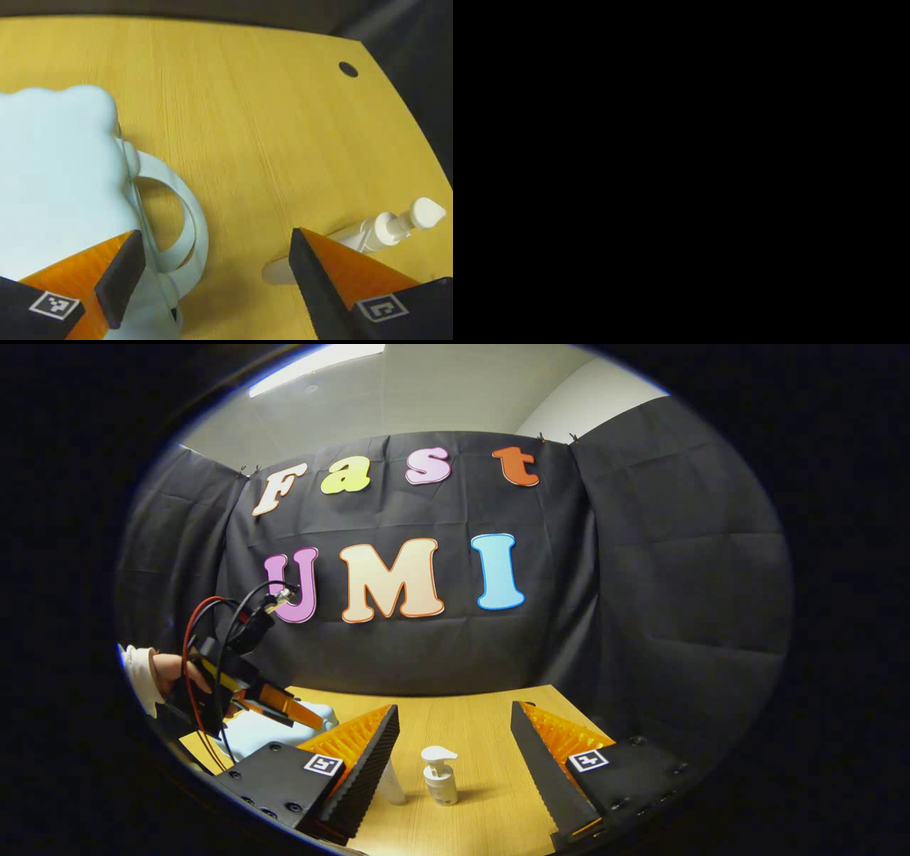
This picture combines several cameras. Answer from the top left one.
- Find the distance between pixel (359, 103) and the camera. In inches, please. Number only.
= 22.5
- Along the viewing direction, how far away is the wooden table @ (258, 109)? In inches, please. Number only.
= 18.8
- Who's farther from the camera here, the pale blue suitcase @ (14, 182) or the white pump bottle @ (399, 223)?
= white pump bottle
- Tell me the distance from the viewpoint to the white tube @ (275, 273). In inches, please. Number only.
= 12.6
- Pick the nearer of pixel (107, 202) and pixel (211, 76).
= pixel (107, 202)
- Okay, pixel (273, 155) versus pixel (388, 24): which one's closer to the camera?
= pixel (273, 155)
